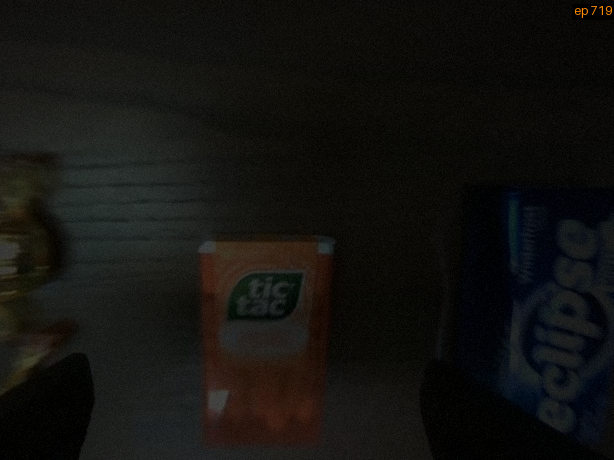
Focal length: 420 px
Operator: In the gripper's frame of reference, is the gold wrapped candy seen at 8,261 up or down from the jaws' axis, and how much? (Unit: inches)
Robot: 0.5 up
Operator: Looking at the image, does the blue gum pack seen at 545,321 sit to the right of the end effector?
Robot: yes
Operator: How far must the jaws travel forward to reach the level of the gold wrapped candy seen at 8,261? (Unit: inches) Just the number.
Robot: 1.2
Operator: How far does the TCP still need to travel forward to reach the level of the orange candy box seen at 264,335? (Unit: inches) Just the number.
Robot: 1.1
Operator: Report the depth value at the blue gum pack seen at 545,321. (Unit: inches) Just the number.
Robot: 4.6
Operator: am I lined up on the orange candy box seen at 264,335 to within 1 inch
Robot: yes
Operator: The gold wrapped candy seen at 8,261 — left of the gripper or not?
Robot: yes
